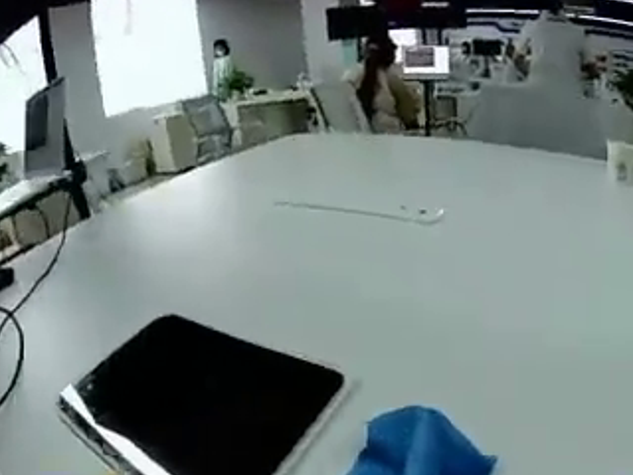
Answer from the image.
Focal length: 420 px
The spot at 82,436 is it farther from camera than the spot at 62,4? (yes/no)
no
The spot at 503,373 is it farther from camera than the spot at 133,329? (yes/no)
no
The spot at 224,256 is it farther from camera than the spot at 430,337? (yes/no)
yes
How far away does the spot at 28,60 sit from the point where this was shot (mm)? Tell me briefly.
I'd estimate 3479 millimeters.
